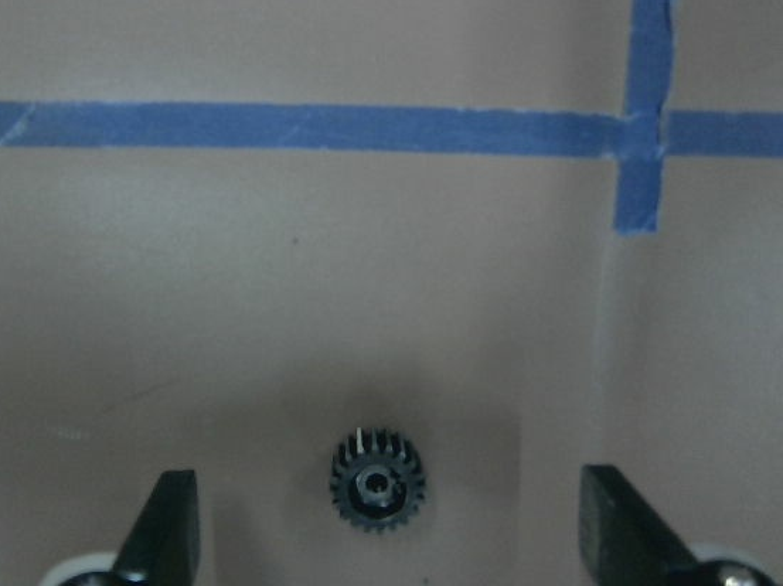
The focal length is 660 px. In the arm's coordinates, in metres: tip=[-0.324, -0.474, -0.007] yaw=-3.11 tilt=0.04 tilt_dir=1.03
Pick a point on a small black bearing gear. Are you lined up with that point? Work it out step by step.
Small black bearing gear: at (375, 473)
Going straight down, the gripper lands at: (384, 483)
Gap right in the image ≈ -0.003 m
Gap up in the image ≈ 0.007 m
Image right, in the arm's axes = (cos(yaw), sin(yaw)) = (cos(-3.11), sin(-3.11)) = (-1.000, -0.032)
Image up, in the arm's axes = (-sin(yaw), cos(yaw)) = (0.032, -1.000)
Move = gap right × image right + gap up × image up = -0.003 × (-1.000, -0.032) + 0.007 × (0.032, -1.000) = (0.003, -0.007) m
New position = tip + move = (-0.324, -0.474) + (0.003, -0.007) = (-0.321, -0.481) m
Length of the move = √(0.003² + (-0.007)²) = 0.008 m
Lined up (within 0.02 m)? 0.008 < 0.02, so yes
